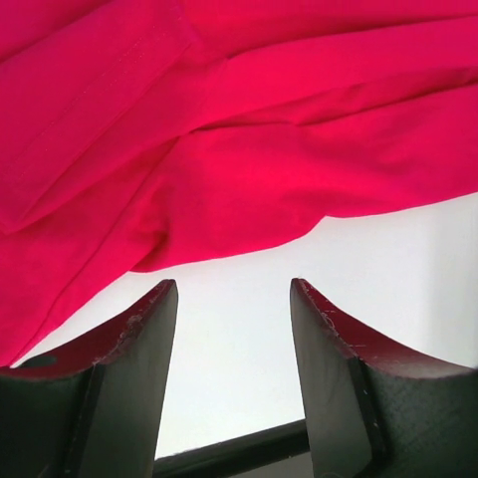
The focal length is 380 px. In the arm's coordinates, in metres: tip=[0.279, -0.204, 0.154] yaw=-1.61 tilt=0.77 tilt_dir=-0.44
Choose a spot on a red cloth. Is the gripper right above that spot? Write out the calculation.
Red cloth: at (101, 139)
Where the gripper would land: (181, 243)
Error right in the picture ≈ -0.049 m
Error up in the picture ≈ 0.068 m
Picture right, in the arm's axes = (cos(yaw), sin(yaw)) = (cos(-1.61), sin(-1.61)) = (-0.039, -0.999)
Picture up, in the arm's axes = (-sin(yaw), cos(yaw)) = (0.999, -0.039)
Move = error right × picture right + error up × picture up = -0.049 × (-0.039, -0.999) + 0.068 × (0.999, -0.039) = (0.070, 0.046) m
Goal = tip + move = (0.279, -0.204) + (0.070, 0.046) = (0.349, -0.158) m
Length of the move = √(0.070² + 0.046²) = 0.084 m
Lined up (within 0.02 m)? 0.084 ≥ 0.02, so no
